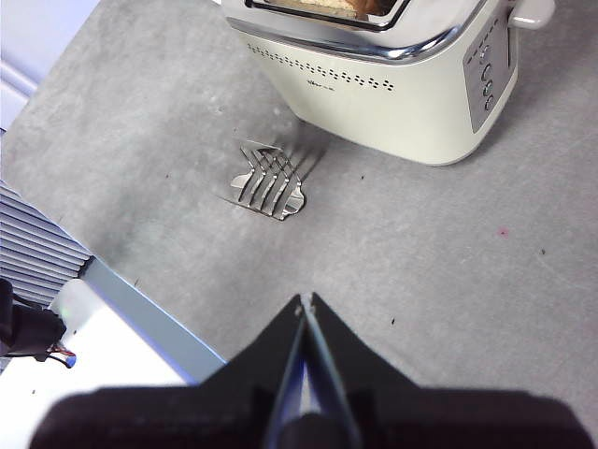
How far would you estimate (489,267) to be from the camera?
0.40 meters

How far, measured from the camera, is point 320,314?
112mm

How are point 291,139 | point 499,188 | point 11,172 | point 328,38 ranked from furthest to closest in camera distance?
point 11,172 > point 291,139 > point 499,188 > point 328,38

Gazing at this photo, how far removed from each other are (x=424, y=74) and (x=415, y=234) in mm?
176

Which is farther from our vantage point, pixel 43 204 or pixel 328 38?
pixel 43 204

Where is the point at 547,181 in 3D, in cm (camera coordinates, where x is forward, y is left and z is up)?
(40.2, -22.9, 4.0)

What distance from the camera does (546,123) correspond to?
1.387 feet

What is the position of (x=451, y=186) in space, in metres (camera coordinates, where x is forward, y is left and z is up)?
(0.438, -0.151, 0.038)

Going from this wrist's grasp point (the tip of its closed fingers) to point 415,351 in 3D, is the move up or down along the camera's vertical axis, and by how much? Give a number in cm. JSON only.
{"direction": "down", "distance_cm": 9.0}

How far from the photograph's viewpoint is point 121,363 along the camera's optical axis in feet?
1.74

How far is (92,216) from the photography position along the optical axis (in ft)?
2.15

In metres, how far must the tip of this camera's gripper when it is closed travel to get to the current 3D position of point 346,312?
0.32

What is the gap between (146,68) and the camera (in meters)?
0.74

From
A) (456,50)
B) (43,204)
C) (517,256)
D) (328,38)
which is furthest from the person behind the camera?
(43,204)

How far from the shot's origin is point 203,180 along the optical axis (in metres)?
0.59

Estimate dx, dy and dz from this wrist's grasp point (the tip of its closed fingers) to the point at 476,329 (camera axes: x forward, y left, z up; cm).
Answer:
(25.7, -15.2, -6.6)

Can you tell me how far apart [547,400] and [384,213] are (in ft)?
1.33

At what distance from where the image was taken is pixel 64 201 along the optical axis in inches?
27.53

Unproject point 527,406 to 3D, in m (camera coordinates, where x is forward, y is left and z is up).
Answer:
(0.055, -0.029, -0.024)

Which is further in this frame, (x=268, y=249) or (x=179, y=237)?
(x=179, y=237)

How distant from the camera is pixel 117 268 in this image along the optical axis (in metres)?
0.59

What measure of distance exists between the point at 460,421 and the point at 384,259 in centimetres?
39.2

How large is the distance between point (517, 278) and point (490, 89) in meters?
0.17

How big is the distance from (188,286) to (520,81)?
449 millimetres

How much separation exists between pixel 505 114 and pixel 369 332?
267 millimetres

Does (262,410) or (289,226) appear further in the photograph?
(289,226)

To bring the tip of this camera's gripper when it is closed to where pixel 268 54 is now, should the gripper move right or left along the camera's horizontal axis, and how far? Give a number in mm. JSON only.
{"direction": "left", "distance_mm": 37}
